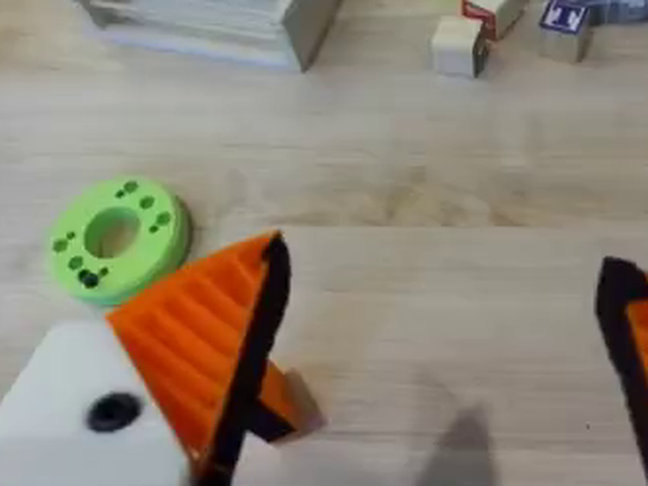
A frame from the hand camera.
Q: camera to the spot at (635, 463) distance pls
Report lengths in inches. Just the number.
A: 14.2
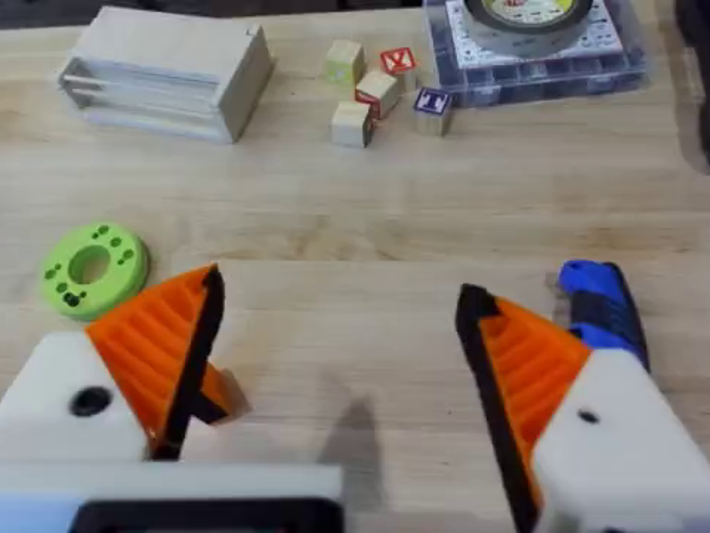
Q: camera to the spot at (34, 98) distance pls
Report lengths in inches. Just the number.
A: 22.8
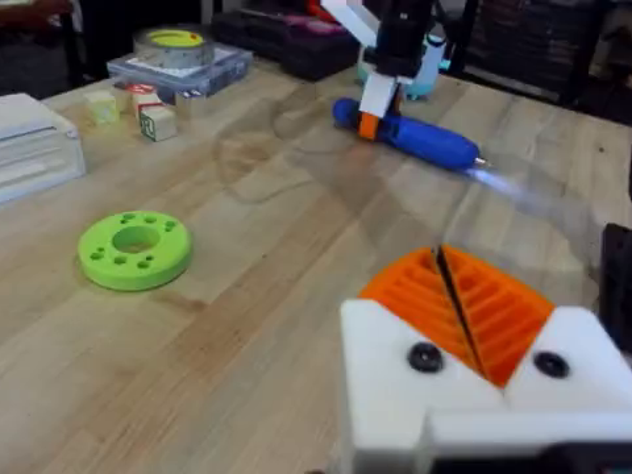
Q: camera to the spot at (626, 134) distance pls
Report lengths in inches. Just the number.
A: 31.0
